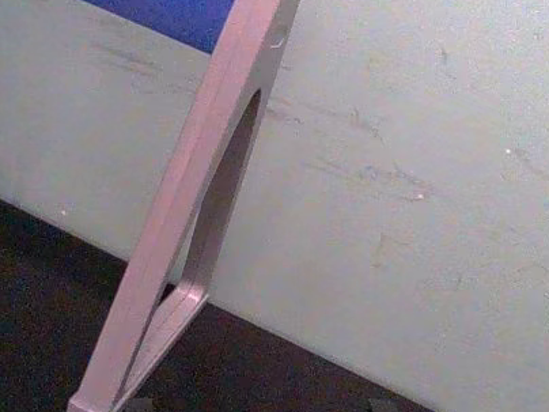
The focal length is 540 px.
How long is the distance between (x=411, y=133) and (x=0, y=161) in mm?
346

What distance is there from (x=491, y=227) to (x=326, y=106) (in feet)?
0.477

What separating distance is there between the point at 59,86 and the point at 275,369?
284mm

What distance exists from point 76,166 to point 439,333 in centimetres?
32.6

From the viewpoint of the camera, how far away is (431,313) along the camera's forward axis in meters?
0.414

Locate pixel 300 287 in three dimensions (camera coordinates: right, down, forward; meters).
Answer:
(0.021, 0.066, 0.430)

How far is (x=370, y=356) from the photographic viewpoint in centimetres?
43.3

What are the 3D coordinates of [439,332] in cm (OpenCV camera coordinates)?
(12.7, 9.8, 41.7)

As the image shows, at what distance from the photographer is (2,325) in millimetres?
323

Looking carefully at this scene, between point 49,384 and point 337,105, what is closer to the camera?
point 49,384

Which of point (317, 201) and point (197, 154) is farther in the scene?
point (317, 201)

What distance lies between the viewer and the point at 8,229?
0.427 meters

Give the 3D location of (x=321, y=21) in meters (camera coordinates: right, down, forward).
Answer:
(0.031, -0.125, 0.376)

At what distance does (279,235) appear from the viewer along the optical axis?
0.422 metres

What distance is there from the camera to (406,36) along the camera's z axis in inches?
14.51

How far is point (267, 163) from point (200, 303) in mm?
120

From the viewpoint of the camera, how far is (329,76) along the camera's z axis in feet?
1.264

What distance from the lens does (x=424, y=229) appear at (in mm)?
400

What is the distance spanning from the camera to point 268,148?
0.406 metres

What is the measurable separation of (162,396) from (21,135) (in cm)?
26.7

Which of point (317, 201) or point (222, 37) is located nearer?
point (222, 37)
